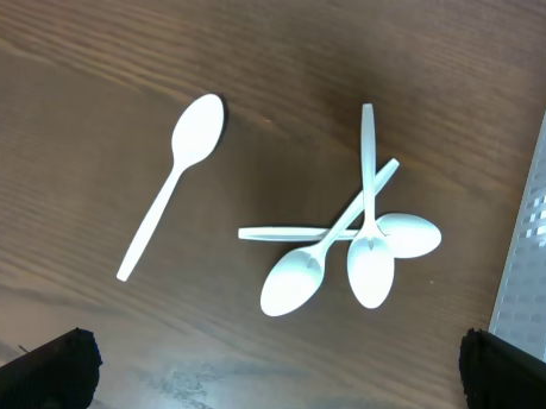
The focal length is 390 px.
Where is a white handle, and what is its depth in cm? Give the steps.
Location: (144, 233)
Opposite edges: (121, 279), (176, 169)
Size in pixels = sqrt((176 - 121)**2 + (279 - 169)**2) = 123 px
Actual size ~ 10.1 cm
Depth = focal length * actual size / size in pixels = 390 * 10.1 / 123 = 32.0 cm
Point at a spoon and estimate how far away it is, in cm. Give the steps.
Location: (196, 132)
Opposite edges: (122, 281), (215, 95)
Size in pixels = sqrt((215 - 122)**2 + (281 - 95)**2) = 208 px
Actual size ~ 17.1 cm
Depth = focal length * actual size / size in pixels = 390 * 17.1 / 208 = 32.1 cm
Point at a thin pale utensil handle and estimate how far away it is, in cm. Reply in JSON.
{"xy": [387, 171], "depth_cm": 33.0}
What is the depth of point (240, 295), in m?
0.310
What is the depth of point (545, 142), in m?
0.332
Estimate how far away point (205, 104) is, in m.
0.324
